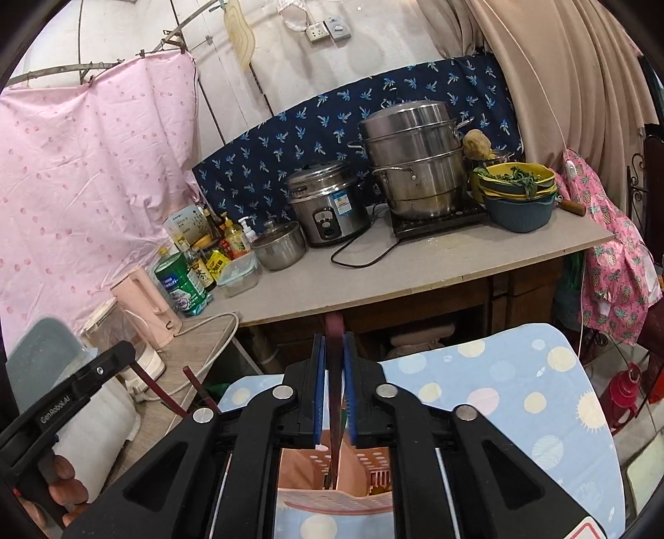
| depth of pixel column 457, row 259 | 55.1 cm |
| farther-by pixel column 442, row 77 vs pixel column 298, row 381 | 61.3 cm |
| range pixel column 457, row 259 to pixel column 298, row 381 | 56.1 cm |
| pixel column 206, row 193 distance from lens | 112.1 cm |
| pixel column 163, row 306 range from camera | 60.7 cm |
